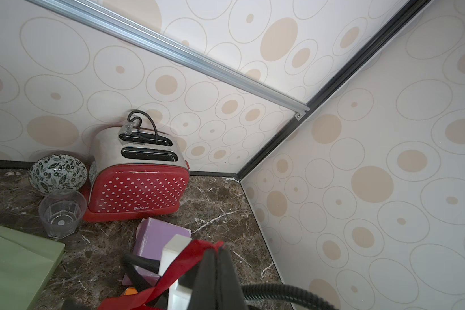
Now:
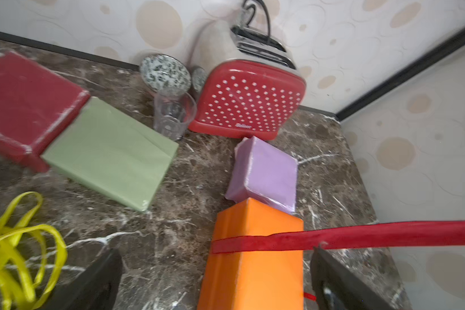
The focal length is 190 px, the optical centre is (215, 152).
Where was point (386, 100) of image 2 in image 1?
[265, 163]
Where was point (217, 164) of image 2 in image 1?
[116, 249]
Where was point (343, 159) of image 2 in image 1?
[242, 214]
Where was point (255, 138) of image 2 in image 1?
[149, 219]
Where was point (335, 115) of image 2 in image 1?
[237, 175]
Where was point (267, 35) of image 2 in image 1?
[155, 134]
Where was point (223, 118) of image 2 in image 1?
[118, 206]
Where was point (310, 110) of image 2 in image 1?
[214, 175]
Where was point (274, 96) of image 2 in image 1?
[161, 184]
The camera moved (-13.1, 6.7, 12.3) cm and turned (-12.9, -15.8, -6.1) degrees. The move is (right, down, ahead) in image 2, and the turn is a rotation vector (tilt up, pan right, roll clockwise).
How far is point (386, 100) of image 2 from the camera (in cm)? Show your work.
Same point in image 1: (265, 163)
Lens distortion: small
Corrected for the turn = (265, 163) rotated by (12.9, 15.8, 6.1) degrees = (329, 127)
Parallax in x = 329 - 386 = -57 px
Pixels from centre = 329 - 215 = 114 px
Depth = (focal length × move right - pixels from centre × move ahead) / parallax = (190 × (-13.1) - 114 × 12.3) / (-57) = (-2489 - 1402.2) / (-57) = -3891.2 / (-57) = 68.3 cm
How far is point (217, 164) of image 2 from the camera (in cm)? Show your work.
Same point in image 1: (116, 249)
Lens distortion: small, but non-square pixels can throw off triangulation
Estimated depth ≈ 46.8 cm
